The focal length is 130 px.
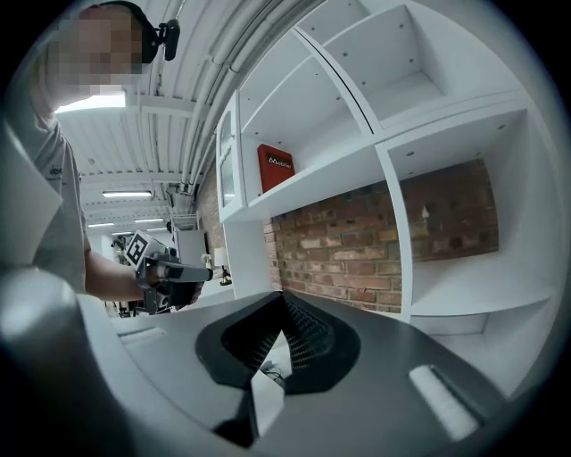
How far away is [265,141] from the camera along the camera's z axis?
0.544m

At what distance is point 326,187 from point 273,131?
35.7 cm

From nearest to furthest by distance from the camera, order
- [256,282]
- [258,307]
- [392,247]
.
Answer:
1. [258,307]
2. [392,247]
3. [256,282]

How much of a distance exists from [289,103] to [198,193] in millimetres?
3518

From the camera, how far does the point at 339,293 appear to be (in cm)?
54.8

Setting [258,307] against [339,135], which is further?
[339,135]

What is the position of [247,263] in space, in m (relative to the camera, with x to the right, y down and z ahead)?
(-0.211, 0.199, 0.714)

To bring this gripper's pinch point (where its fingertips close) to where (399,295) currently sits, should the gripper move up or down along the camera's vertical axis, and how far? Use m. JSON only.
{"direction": "down", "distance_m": 0.191}

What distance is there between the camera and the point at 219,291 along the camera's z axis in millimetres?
1088

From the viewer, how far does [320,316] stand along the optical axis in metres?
0.068

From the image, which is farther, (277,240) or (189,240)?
(189,240)

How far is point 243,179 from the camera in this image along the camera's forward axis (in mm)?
456

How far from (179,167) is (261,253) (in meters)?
2.989

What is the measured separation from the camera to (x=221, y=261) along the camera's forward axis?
1.251 metres

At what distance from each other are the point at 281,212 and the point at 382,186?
0.453 meters

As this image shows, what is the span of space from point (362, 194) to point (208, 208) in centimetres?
242.6

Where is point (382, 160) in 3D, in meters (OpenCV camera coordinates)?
(0.143, -0.100, 0.163)

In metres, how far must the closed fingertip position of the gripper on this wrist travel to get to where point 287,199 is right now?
0.355

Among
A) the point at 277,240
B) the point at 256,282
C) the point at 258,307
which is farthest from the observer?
the point at 277,240

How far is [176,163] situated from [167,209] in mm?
2489

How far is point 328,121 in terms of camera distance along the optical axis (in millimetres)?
440

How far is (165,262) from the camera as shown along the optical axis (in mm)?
190

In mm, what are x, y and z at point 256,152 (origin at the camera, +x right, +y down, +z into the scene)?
(-121, -311, 507)

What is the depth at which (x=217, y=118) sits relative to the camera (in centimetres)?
118.4

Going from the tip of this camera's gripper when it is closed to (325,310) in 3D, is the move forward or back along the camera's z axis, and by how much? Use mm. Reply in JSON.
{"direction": "back", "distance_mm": 33}

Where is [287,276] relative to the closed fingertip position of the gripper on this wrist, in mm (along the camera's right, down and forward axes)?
(18, 243, 687)

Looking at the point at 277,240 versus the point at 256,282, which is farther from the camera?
the point at 277,240
